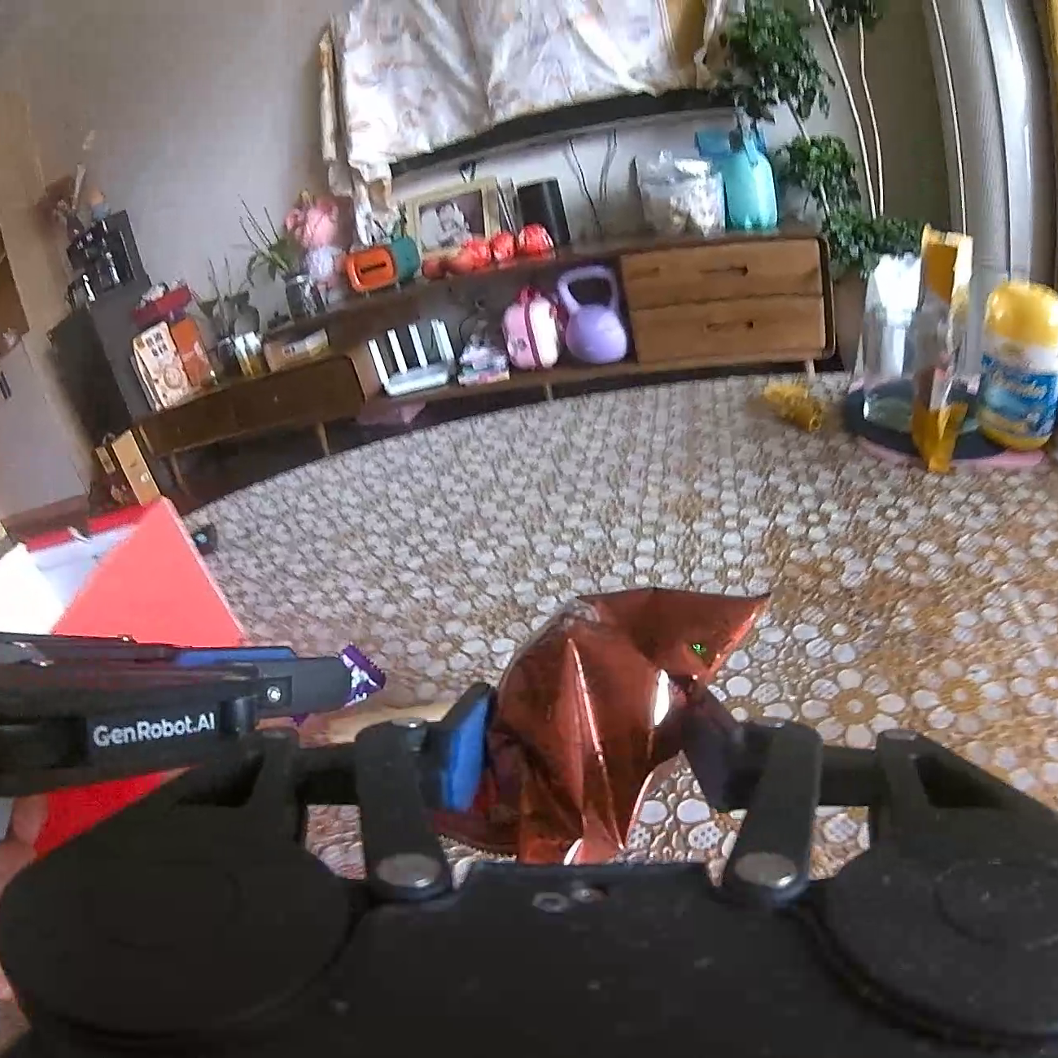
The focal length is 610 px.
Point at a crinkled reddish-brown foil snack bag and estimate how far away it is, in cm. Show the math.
Pixel: (604, 708)
Opposite edges: (513, 660), (672, 756)
Span in pixels = sqrt((672 - 513)**2 + (756 - 660)**2) = 186 px
True span ~ 4.0 cm
Depth = focal length * true span / span in pixels = 610 * 4.0 / 186 = 13.1 cm
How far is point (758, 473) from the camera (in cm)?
37.8
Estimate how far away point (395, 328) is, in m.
1.716
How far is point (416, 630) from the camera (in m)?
0.316
